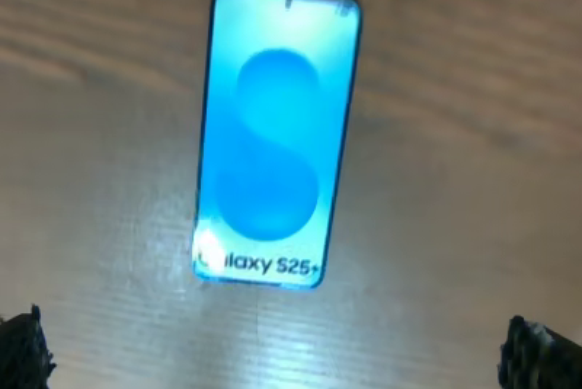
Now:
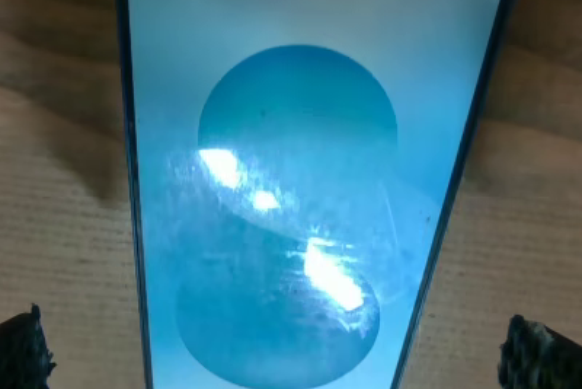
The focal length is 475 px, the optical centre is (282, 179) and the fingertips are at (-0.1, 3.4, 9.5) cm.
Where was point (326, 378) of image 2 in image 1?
[291, 230]
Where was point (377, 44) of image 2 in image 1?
[309, 53]
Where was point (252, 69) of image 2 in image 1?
[258, 61]
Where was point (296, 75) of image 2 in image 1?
[276, 64]
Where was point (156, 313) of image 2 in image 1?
[206, 183]
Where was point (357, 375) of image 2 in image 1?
[306, 231]
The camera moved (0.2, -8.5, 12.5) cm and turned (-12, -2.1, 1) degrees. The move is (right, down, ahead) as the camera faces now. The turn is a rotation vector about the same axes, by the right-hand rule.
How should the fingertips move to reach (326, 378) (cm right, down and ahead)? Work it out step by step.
In image 1: (291, 230)
Lens distortion: small
With the camera's turn undone = (291, 230) rotated by (12, 2.1, -1) degrees = (309, 130)
Disparity in y = 130 - 378 = -248 px
Pixels from centre = 130 - 179 = -49 px
Depth = (focal length * move down - pixels from centre * move ahead) / disparity = (475 * (-8.5) - (-49) * 12.5) / (-248) = (-4037.5 - (-612.5)) / (-248) = -3425 / (-248) = 13.8 cm
Right of the camera = (x - centre x) * depth / focal length = (326 - 282) * 13.8 / 475 = 1.3 cm
Down from the camera = (y - centre y) * depth / focal length = (378 - 179) * 13.8 / 475 = 5.8 cm
Offset = (right, down, depth) - fingertips = (1.3, 5.8, 13.8) - (-0.1, 3.4, 9.5) = (1.4, 2.4, 4.3) cm
Would closing now pinch that exact spot? no
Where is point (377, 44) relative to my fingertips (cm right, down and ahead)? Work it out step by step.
In image 1: (309, 53)
Lens distortion: small
With the camera's turn undone = (309, 53) rotated by (12, 2.1, -1) degrees = (326, -63)
Disparity in y = -63 - 44 = -107 px
Pixels from centre = -63 - 179 = -242 px
Depth = (focal length * move down - pixels from centre * move ahead) / disparity = (475 * (-8.5) - (-242) * 12.5) / (-107) = (-4037.5 - (-3025)) / (-107) = -1012.5 / (-107) = 9.5 cm
Right of the camera = (x - centre x) * depth / focal length = (377 - 282) * 9.5 / 475 = 1.9 cm
Down from the camera = (y - centre y) * depth / focal length = (44 - 179) * 9.5 / 475 = -2.7 cm
Offset = (right, down, depth) - fingertips = (1.9, -2.7, 9.5) - (-0.1, 3.4, 9.5) = (2.0, -6.1, 0.0) cm
Would closing now pinch that exact spot? no
